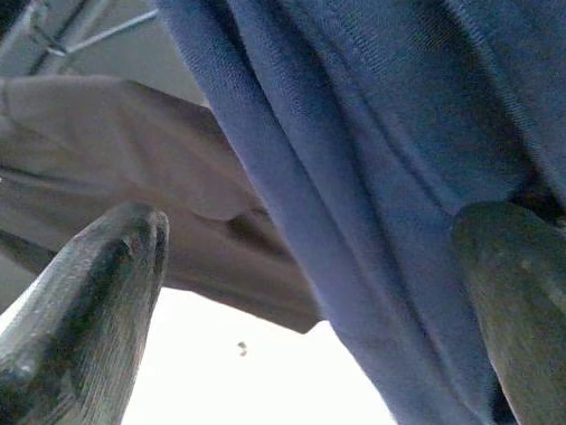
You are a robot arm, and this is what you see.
**In terms of distance to the camera, which is greater: point x=452, y=247 or point x=104, y=361?**
point x=452, y=247

**What's the z-distance of point x=389, y=53 from the camera? No need to be exact.**
about 8 centimetres

**Of point x=102, y=385 and point x=387, y=90, which lies nearer to the camera?**
point x=102, y=385

**Please tell me the depth of point x=271, y=0 as seen from the camera. No need to be exact.**
about 8 centimetres

**how far point x=104, y=361 from point x=477, y=302
No need to be exact.**
about 7 centimetres

